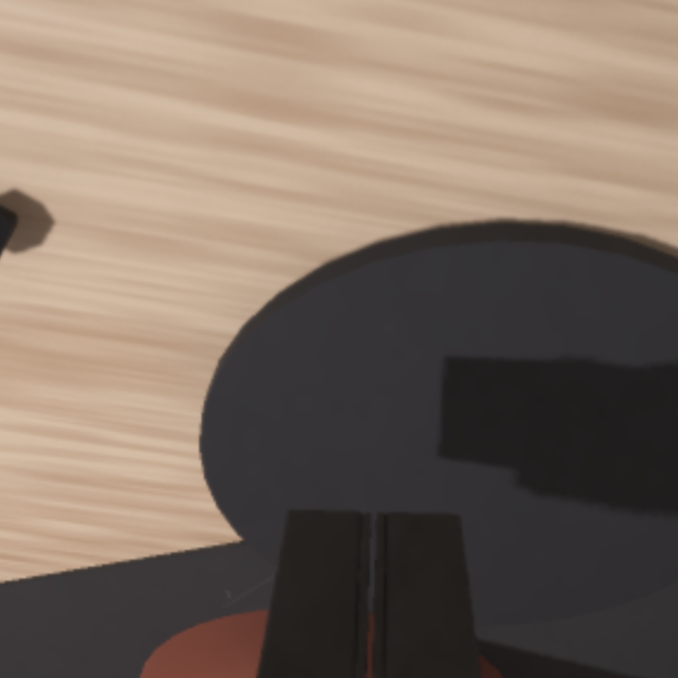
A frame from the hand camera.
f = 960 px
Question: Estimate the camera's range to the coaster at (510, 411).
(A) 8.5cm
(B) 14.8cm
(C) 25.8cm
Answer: (B)

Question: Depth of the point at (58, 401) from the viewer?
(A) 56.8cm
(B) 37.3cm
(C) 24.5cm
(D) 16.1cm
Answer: (D)

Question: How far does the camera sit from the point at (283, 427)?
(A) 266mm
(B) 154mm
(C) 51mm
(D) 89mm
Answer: (B)

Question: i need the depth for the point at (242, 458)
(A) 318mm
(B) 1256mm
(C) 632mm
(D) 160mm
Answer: (D)

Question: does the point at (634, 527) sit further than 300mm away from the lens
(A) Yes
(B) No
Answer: (B)

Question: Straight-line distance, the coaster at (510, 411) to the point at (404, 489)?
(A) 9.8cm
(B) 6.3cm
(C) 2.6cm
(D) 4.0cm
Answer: (C)

